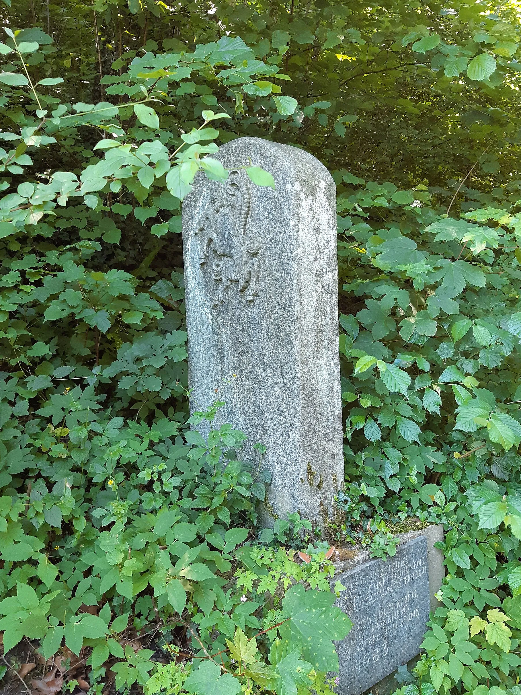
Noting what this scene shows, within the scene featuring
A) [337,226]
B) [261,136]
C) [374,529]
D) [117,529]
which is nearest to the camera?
[117,529]

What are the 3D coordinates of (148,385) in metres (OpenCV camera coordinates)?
(-0.58, 0.19, 2.43)

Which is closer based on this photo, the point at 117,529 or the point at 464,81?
the point at 117,529

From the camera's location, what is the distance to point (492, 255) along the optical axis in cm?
237

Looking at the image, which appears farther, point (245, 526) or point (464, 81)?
point (464, 81)

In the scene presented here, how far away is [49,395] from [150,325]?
0.83 meters

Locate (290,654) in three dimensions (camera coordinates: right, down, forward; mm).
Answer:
(86, 882, 1375)

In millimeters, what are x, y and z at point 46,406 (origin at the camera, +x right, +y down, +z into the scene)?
(-1036, 286, 2288)

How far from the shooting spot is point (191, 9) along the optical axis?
148 inches

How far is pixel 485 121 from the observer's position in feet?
12.2

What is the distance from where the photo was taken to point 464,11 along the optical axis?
274 cm

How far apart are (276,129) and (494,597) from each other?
3630 millimetres

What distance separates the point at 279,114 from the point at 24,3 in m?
2.83

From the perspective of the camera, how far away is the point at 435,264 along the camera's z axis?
2.23 metres

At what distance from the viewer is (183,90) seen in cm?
252

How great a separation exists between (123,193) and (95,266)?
658mm

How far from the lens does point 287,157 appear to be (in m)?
1.89

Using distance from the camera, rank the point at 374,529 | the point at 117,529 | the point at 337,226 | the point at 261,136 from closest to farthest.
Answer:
the point at 117,529
the point at 374,529
the point at 337,226
the point at 261,136

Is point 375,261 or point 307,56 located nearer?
point 375,261

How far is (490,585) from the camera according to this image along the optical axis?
204 cm

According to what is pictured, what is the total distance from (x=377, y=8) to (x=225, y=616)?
449 cm

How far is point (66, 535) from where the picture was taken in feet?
7.23

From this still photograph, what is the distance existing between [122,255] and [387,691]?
327 cm
